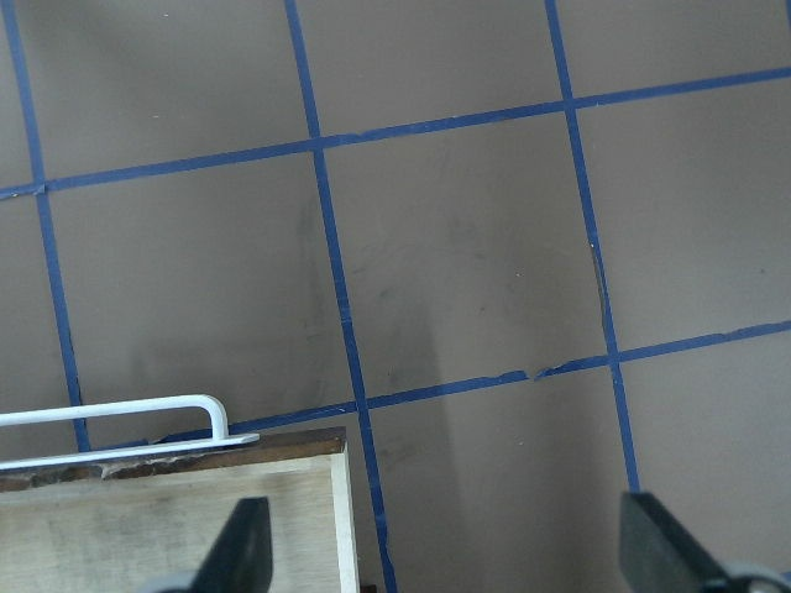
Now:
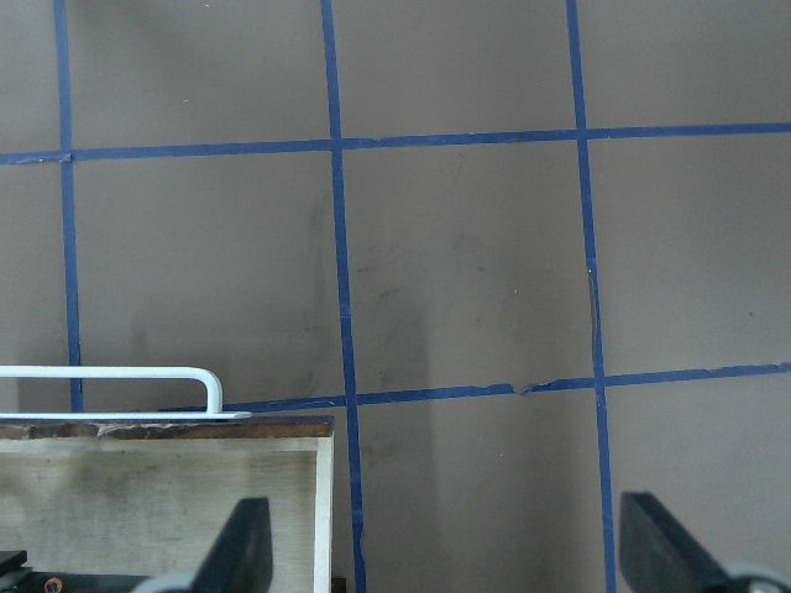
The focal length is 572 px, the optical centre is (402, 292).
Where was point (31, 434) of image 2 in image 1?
[34, 483]
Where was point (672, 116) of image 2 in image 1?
[661, 76]
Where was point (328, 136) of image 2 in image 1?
[307, 136]
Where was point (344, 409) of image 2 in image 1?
[355, 415]
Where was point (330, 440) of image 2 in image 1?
[343, 455]
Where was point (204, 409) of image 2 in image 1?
[210, 435]
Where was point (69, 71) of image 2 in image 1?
[33, 99]
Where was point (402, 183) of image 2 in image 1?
[389, 176]
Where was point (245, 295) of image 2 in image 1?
[241, 310]
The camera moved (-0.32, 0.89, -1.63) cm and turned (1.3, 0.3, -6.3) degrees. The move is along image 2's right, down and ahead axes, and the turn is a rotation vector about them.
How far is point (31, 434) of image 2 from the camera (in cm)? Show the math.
Match in image 1: (34, 483)
Lens distortion: small
Corrected for the turn = (34, 483) rotated by (-1.3, -0.3, 6.3) degrees = (7, 456)
Disparity in x = 7 - 31 = -24 px
Pixels from centre = 7 - 402 = -395 px
Depth = (focal length × move right - pixels from centre × move ahead) / disparity = (572 × (-0.32) - (-395) × (-1.63)) / (-24) = (-183.04 - 643.85) / (-24) = -826.89 / (-24) = 34.5 cm
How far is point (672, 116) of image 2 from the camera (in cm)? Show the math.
Match in image 1: (661, 76)
Lens distortion: small
Corrected for the turn = (661, 76) rotated by (-1.3, -0.3, 6.3) degrees = (677, 120)
Disparity in x = 677 - 672 = 5 px, too small to triangulate
Depth ≈ 56.3 cm
